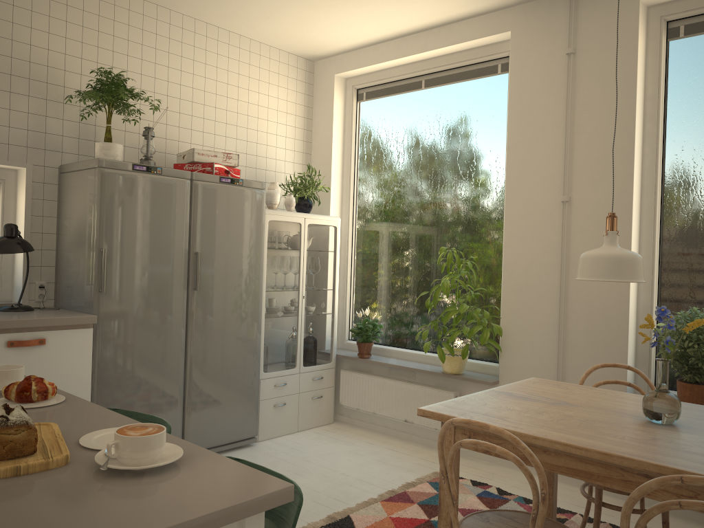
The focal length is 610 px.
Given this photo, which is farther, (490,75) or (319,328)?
(319,328)

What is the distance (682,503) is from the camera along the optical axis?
1.36 m

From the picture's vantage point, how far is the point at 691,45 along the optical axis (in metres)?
3.33

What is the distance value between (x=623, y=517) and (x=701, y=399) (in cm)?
192

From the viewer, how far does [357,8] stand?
3.97 meters

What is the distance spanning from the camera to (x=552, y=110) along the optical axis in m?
3.67

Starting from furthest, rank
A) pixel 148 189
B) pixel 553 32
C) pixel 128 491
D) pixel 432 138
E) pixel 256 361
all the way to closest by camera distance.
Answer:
pixel 432 138
pixel 256 361
pixel 553 32
pixel 148 189
pixel 128 491

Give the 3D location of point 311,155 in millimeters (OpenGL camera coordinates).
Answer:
(-335, 869, -5071)

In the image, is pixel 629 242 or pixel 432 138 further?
pixel 432 138

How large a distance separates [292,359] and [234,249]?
38.3 inches

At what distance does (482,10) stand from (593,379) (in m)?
2.40

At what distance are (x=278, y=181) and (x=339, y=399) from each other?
178 centimetres

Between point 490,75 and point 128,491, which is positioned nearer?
point 128,491

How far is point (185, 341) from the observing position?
3671mm

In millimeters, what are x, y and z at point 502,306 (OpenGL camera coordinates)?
(952, -301, -3865)

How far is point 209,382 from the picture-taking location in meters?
3.77

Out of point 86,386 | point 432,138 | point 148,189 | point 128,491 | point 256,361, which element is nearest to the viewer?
point 128,491

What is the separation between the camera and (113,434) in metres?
1.34

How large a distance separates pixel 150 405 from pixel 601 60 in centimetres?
324

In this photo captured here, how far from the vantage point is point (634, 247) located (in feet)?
11.1

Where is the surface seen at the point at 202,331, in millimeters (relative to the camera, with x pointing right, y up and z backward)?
(-913, -437, -3724)

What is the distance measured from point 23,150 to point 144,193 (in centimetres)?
73

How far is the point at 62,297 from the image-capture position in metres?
3.50
